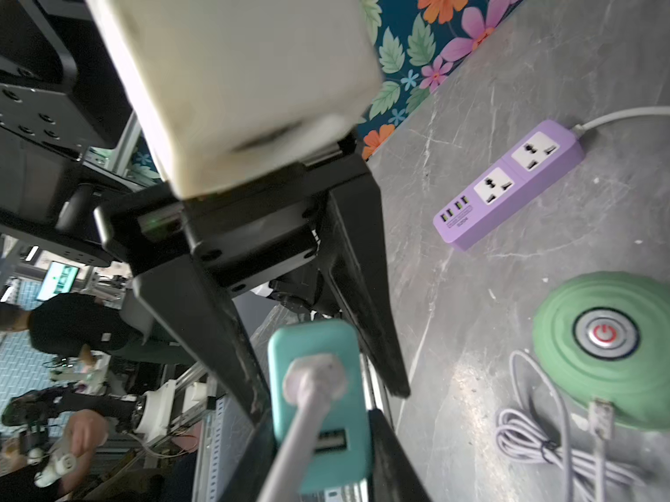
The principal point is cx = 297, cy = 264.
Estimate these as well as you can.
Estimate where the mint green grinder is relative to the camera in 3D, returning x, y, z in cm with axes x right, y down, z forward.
(17.6, 4.6, 16.6)

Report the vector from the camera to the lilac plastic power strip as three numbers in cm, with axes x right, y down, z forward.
(24.5, -10.1, 31.4)

